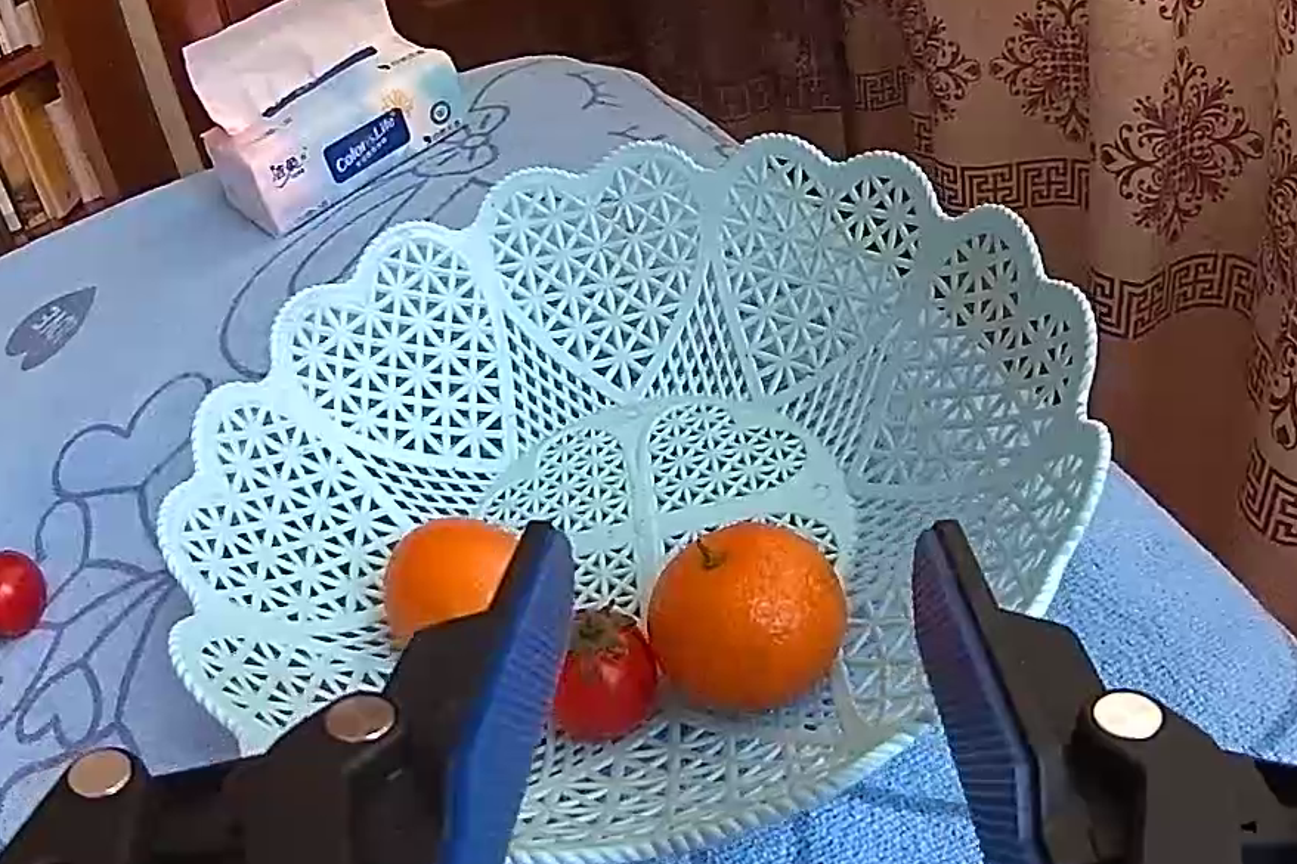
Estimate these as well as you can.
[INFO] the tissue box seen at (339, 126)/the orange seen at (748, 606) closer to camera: orange
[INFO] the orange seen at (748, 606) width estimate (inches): 1.5
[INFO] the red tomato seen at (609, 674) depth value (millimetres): 168
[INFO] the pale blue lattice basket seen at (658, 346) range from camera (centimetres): 27.6
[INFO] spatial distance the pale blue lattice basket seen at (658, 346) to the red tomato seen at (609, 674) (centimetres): 12.4
